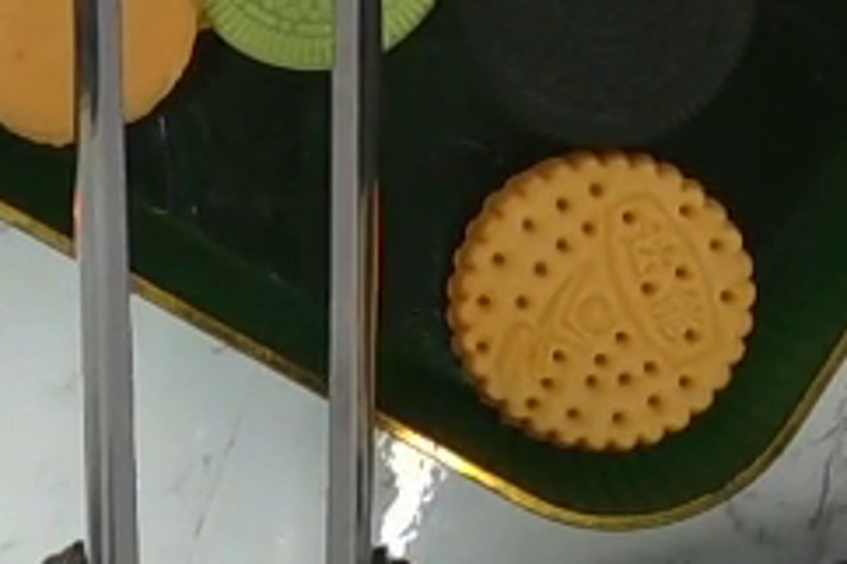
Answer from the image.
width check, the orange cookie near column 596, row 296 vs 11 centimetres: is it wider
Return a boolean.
false
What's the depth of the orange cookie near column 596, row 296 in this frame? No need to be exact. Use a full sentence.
In this image, the depth of the orange cookie near column 596, row 296 is roughly 21 centimetres.
